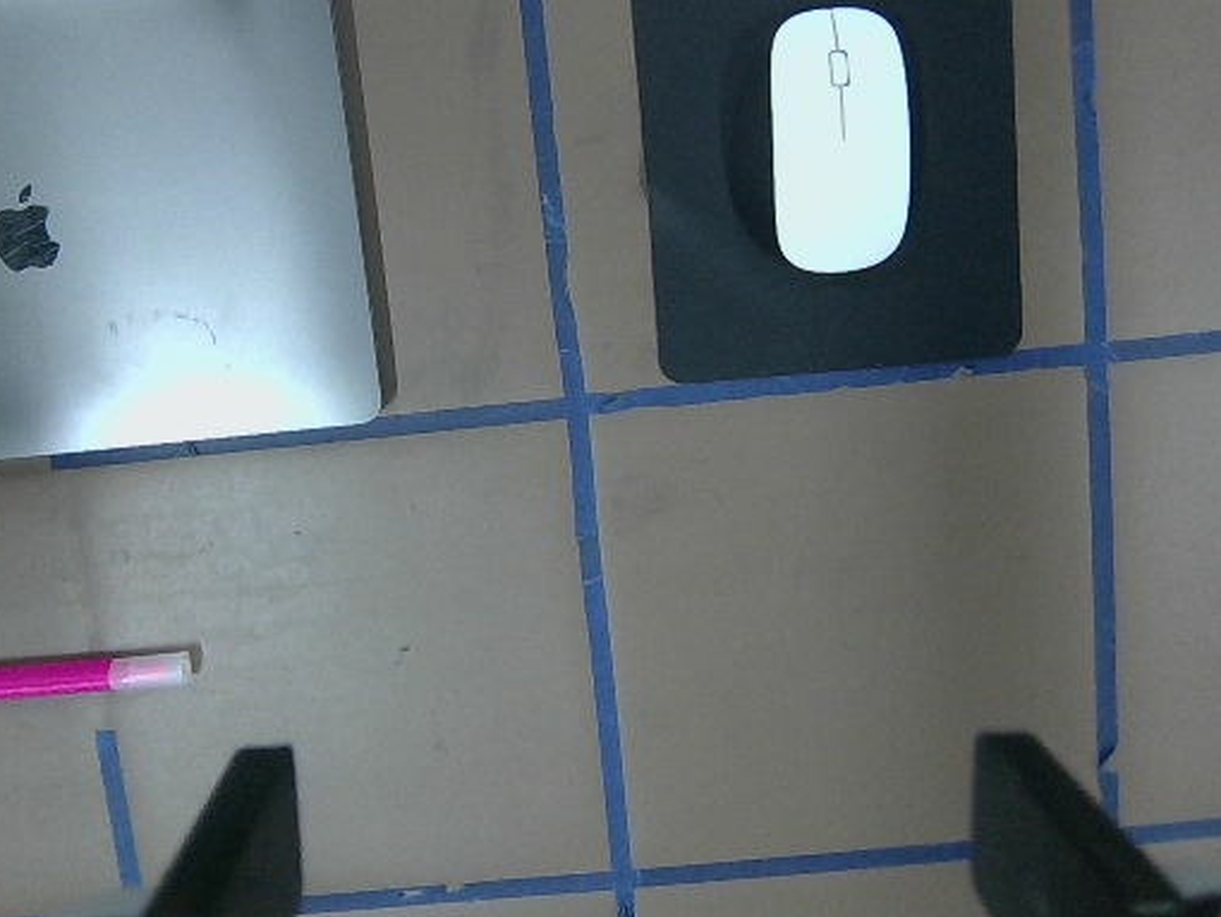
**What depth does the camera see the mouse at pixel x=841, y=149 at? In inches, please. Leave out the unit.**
19

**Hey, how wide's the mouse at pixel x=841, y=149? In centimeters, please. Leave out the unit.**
6

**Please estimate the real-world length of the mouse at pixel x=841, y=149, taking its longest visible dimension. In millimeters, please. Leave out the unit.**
113

